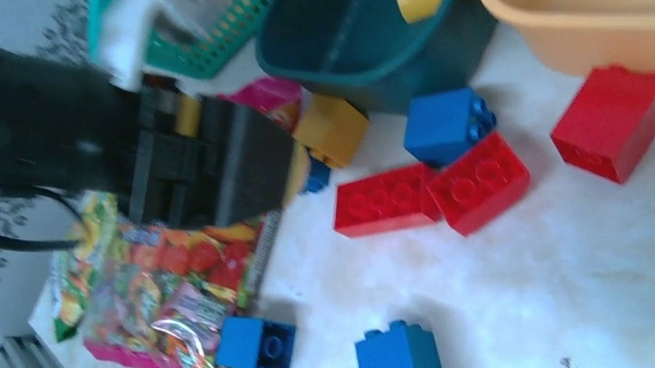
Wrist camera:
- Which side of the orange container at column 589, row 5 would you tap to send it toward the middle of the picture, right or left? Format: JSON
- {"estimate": "right"}
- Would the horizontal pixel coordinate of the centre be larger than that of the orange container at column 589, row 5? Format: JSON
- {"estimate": "no"}
